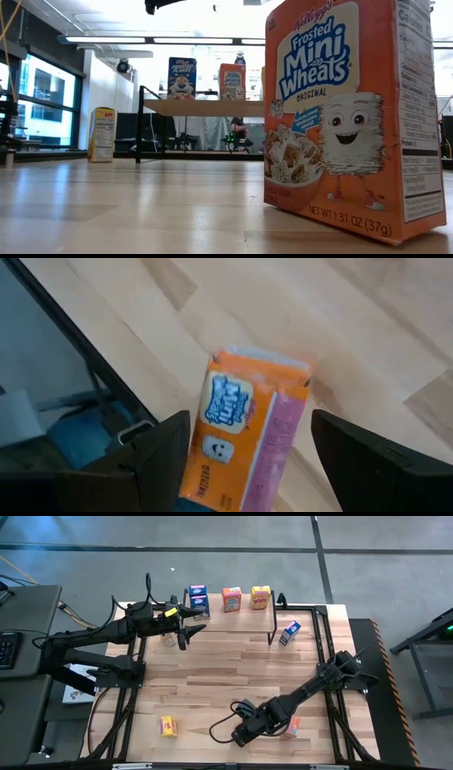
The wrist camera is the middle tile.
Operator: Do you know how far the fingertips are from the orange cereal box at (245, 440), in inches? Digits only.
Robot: 0.6
